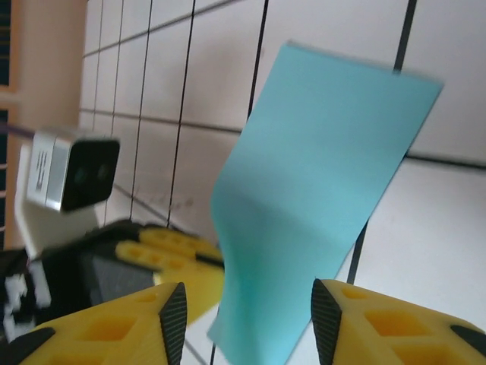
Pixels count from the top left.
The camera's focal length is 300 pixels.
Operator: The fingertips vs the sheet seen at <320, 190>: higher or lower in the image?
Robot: Lower
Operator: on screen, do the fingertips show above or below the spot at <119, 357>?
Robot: Above
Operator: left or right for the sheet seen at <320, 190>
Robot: Right
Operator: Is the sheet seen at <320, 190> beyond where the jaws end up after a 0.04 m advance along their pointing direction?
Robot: Yep
